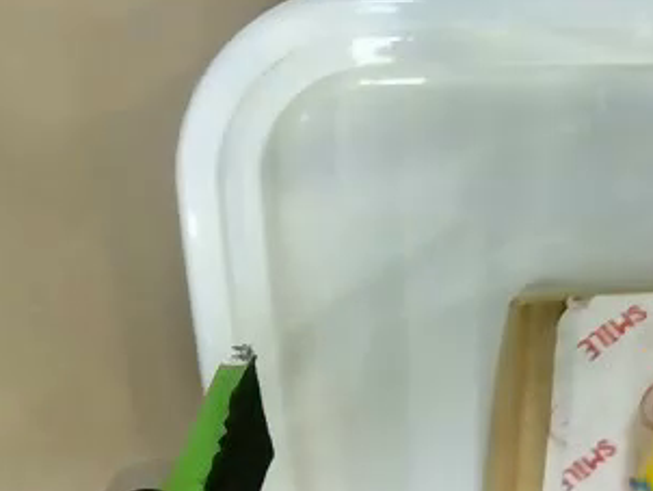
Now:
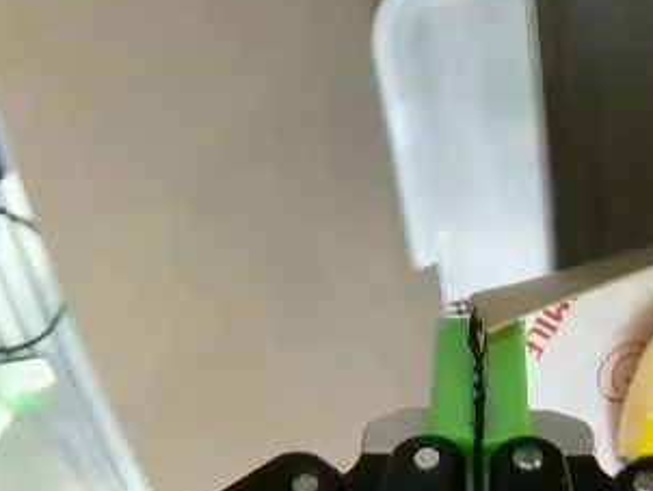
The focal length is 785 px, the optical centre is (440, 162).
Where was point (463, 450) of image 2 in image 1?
on the gripper
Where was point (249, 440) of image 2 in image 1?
out of view
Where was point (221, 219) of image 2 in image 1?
out of view
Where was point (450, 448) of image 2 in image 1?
on the gripper
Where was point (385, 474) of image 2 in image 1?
on the gripper
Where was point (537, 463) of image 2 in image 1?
on the gripper
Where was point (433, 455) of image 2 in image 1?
on the gripper
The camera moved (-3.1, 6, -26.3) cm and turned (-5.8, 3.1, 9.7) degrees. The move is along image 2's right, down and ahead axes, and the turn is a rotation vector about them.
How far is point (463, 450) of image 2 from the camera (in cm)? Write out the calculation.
In image 1: it moves with the camera, so can't triangulate
Depth ≈ 10.9 cm
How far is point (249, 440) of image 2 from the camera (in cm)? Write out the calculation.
In image 1: out of view, so can't triangulate
Depth ≈ 53.7 cm
